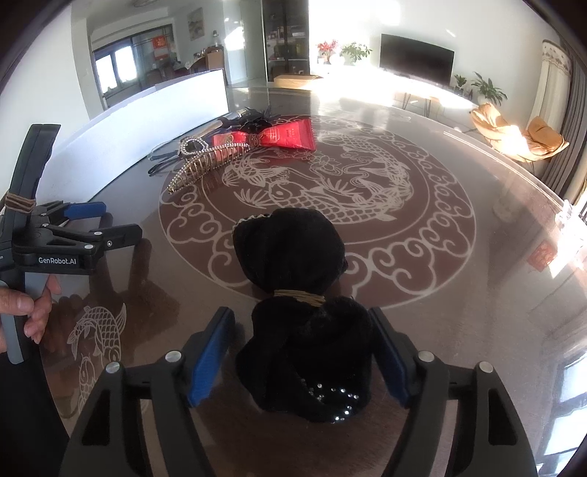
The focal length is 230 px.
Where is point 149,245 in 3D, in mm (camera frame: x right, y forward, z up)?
(-131, 166, 5)

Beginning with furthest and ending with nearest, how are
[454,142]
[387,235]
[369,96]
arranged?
1. [369,96]
2. [454,142]
3. [387,235]

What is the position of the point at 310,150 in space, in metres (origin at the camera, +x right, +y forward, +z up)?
(0.015, 0.254, 0.123)

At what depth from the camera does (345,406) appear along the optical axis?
75mm

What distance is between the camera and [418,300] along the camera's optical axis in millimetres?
130

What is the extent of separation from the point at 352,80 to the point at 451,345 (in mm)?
3066

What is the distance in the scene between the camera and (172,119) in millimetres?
281

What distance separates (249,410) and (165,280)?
107mm

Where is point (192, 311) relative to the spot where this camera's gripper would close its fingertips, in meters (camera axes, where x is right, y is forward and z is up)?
(-0.069, 0.001, -0.002)

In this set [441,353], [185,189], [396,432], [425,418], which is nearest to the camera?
[425,418]

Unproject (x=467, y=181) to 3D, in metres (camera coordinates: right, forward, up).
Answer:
(0.217, 0.219, 0.089)

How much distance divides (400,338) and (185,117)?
1.365 feet

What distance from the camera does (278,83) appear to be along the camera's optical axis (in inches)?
95.86

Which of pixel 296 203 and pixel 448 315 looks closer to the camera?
pixel 448 315

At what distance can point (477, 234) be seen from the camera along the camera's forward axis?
16.4 cm

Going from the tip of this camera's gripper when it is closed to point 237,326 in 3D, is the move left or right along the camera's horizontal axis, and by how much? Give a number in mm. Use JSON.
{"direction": "left", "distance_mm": 37}

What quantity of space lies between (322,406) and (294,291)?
0.056 meters

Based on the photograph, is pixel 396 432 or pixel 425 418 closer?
pixel 425 418

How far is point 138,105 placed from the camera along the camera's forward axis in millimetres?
220

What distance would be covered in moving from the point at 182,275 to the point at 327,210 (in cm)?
12.4

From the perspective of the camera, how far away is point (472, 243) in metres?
0.158

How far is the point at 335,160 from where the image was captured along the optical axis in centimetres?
23.7

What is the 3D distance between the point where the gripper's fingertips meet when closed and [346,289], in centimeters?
3.3

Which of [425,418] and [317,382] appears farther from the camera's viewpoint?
[317,382]

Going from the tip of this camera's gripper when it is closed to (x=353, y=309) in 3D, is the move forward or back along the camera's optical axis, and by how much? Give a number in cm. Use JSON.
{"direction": "back", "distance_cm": 3.7}

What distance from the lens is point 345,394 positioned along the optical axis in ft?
0.257

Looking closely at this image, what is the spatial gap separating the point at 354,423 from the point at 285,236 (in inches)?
4.16
